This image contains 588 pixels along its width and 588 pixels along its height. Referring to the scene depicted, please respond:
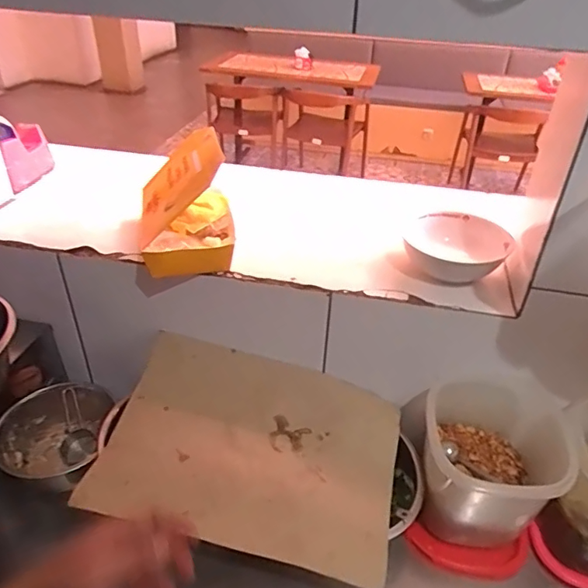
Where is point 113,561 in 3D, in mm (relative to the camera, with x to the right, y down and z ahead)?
(-151, 223, 424)

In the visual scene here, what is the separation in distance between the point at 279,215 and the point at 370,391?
1.615ft

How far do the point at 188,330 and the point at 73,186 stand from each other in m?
0.612

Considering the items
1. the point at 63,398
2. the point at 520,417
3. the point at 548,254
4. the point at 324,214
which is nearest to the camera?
the point at 548,254

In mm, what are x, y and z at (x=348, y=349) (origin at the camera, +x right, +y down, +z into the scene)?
(78, 80, 733)

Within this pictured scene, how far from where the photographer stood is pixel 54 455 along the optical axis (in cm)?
80.2

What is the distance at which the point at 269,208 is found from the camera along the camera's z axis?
109.7 cm

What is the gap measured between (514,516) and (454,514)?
0.075 metres

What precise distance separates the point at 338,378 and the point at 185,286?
0.864 feet

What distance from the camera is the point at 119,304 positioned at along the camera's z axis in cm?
79.5

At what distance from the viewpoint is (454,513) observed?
2.153 feet

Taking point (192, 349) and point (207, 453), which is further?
point (192, 349)

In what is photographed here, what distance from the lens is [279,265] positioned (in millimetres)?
1144

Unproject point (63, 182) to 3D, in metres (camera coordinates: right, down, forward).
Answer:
(-0.534, -0.257, 1.183)

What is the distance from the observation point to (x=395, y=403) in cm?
76.1

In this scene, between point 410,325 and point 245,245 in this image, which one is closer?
point 410,325

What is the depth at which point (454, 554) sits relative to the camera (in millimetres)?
670

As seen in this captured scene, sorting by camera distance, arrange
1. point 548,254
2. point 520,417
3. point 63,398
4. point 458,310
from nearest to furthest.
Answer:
point 548,254
point 458,310
point 520,417
point 63,398

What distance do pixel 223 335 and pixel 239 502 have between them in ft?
0.829

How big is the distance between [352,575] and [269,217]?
73.3cm

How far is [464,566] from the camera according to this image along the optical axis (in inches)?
26.10

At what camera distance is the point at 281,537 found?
59.2 cm

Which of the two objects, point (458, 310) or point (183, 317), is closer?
point (458, 310)
